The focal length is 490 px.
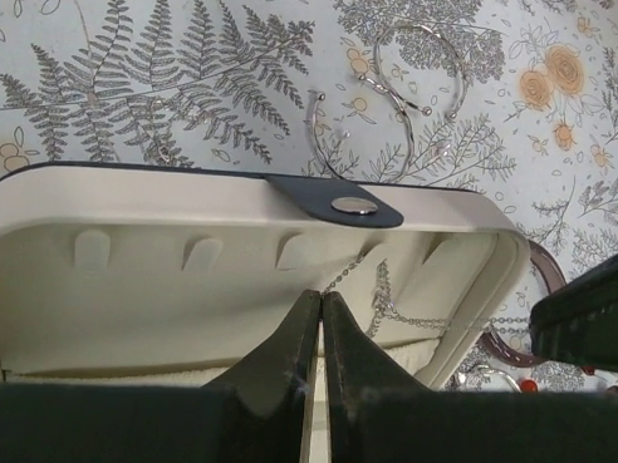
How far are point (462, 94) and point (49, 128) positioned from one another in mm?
234

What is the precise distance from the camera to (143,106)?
0.23 meters

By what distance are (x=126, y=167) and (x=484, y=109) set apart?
0.861 feet

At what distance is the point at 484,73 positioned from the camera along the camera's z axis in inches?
12.65

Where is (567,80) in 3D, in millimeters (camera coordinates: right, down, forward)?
(191, -112, 355)

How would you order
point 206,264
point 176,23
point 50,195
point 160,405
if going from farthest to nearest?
point 176,23, point 206,264, point 50,195, point 160,405

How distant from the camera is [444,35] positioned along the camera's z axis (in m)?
0.31

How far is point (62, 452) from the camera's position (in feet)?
0.10

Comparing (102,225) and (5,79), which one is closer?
(102,225)

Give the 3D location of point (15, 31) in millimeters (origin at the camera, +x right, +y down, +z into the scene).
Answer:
(-126, -86, 214)

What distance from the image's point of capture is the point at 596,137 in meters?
0.35

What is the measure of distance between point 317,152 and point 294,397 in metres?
0.20

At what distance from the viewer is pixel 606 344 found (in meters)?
0.12

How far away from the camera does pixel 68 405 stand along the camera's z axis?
34 mm

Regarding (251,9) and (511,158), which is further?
(511,158)

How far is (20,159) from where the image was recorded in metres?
0.20

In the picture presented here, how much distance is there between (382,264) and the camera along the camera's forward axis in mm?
154

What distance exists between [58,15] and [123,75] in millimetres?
37

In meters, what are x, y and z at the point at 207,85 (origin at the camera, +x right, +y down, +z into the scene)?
(-0.050, -0.072, 0.243)

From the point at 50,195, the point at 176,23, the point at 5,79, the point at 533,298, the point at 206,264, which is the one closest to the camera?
the point at 50,195

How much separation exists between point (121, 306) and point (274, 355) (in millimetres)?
55

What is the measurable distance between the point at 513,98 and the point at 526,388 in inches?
7.46

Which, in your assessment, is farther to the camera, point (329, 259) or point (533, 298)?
point (533, 298)
